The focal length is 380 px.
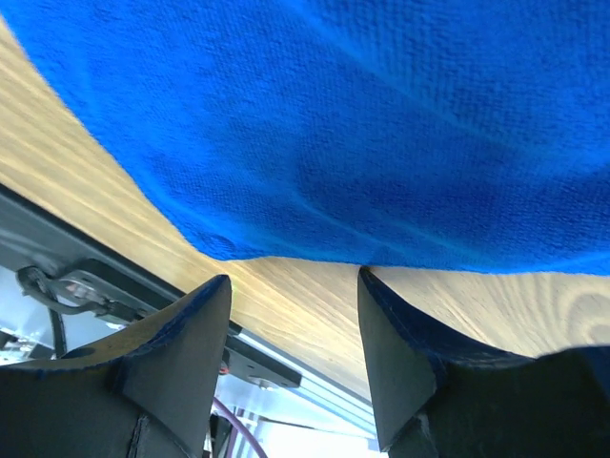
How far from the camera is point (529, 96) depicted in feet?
0.235

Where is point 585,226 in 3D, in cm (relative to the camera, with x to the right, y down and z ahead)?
(6.8, -0.1, 9.1)

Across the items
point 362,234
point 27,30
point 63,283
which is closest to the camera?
point 27,30

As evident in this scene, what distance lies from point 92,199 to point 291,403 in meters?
0.369

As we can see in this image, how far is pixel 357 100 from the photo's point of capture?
0.274ft

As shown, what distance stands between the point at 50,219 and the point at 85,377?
0.577ft

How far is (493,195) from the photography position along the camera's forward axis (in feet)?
0.313

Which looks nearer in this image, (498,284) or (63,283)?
(498,284)

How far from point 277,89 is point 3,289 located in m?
0.349

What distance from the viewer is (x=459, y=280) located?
0.134 m

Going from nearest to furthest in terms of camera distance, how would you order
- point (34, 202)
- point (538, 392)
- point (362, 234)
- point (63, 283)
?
point (538, 392) → point (362, 234) → point (34, 202) → point (63, 283)

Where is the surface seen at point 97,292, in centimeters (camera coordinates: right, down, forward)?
(-13.4, 3.9, 23.9)

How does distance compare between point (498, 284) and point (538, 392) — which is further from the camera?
point (498, 284)

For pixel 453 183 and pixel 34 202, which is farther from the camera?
pixel 34 202

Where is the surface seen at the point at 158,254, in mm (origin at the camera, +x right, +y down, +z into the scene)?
(-75, 11, 189)

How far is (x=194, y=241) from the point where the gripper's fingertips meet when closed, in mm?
43

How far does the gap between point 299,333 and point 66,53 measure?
0.602ft

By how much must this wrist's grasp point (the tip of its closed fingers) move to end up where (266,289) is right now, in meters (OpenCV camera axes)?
(-0.015, 0.010, 0.040)

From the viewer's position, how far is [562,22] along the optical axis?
0.061 metres

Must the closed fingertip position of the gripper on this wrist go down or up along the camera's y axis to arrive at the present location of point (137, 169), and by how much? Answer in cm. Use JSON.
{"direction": "up", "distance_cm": 4.1}

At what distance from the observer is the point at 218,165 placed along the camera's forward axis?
116mm

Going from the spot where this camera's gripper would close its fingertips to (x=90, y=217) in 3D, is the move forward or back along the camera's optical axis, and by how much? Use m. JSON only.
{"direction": "forward", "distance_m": 0.025}

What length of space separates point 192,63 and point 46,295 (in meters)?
0.218

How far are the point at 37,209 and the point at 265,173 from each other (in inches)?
5.65

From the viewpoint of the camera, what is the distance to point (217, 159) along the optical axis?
0.114 metres

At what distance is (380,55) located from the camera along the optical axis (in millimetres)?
73

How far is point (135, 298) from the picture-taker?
0.229 m
